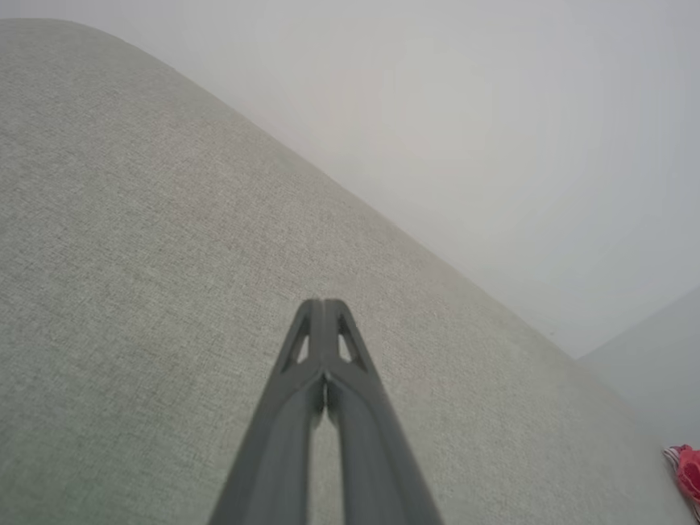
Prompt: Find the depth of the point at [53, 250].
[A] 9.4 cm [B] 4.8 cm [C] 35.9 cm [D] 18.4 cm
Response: D

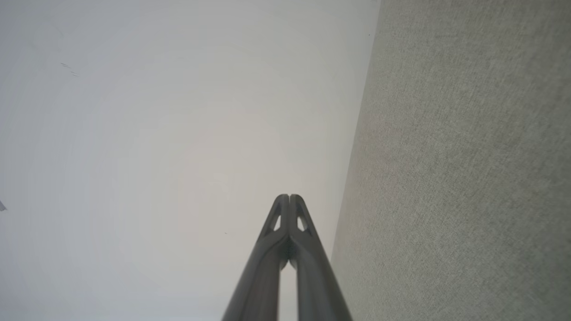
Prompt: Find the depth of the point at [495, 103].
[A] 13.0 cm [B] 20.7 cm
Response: A

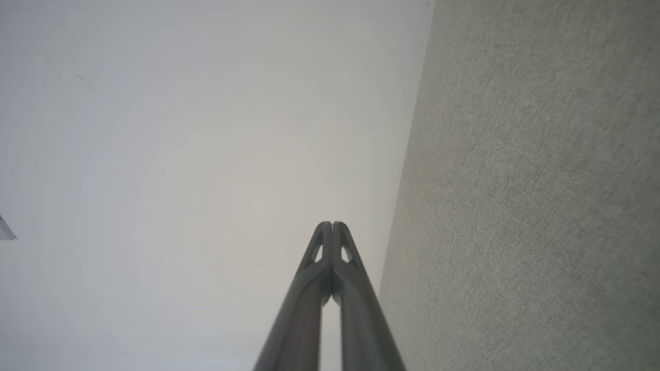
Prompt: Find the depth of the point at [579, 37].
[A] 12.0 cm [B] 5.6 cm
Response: A

